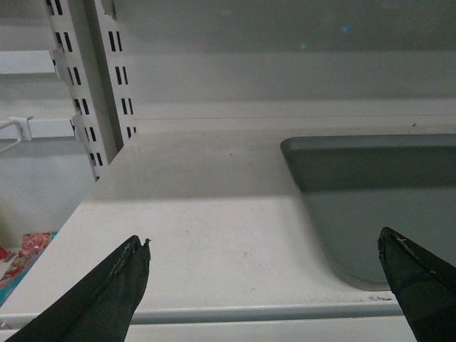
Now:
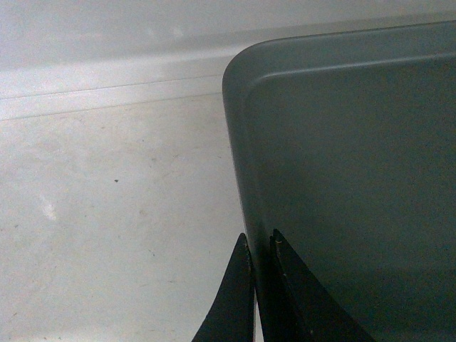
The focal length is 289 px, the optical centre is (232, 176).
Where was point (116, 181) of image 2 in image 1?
[231, 154]
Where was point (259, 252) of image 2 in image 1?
on the gripper
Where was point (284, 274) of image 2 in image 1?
on the gripper
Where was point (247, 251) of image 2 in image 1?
on the gripper
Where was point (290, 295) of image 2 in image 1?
on the gripper
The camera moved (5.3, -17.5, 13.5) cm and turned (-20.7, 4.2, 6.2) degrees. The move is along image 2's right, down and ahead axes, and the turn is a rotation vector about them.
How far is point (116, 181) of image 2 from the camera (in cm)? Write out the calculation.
In image 1: (231, 154)
Lens distortion: small
Without the rotation = (231, 154) rotated by (20.7, -4.2, -6.2) degrees = (200, 42)
Parallax in y = 42 - 181 = -139 px
Pixels from centre = 42 - 176 = -134 px
Depth = (focal length * move down - pixels from centre * move ahead) / parallax = (289 * (-17.5) - (-134) * 13.5) / (-139) = (-5057.5 - (-1809)) / (-139) = -3248.5 / (-139) = 23.4 cm
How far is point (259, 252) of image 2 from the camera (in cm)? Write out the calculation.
In image 1: it moves with the camera, so can't triangulate
Depth by eye: about 9.4 cm
